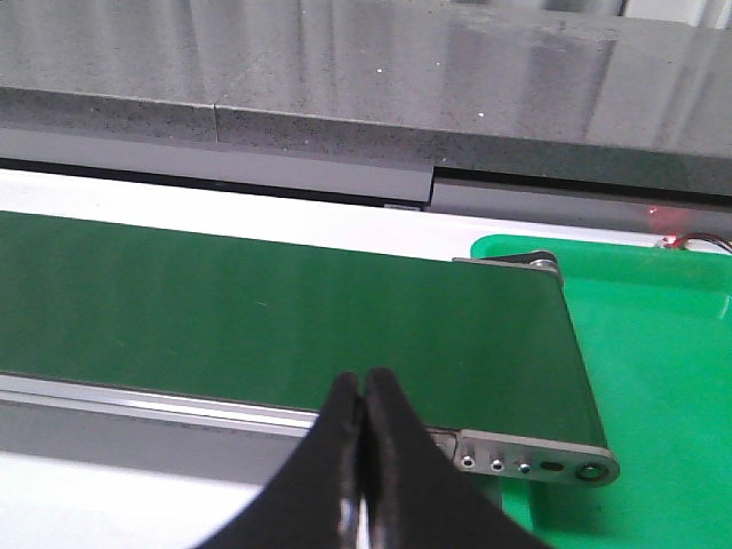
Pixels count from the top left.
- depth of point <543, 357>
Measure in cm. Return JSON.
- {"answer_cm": 33.6}
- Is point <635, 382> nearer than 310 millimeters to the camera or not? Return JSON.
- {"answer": false}
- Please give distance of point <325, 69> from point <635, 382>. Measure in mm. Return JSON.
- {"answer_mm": 476}
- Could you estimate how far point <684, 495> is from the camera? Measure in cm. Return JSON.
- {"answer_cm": 34.1}
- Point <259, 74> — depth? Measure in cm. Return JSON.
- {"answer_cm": 63.8}
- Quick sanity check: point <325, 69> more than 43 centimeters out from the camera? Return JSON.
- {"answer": true}
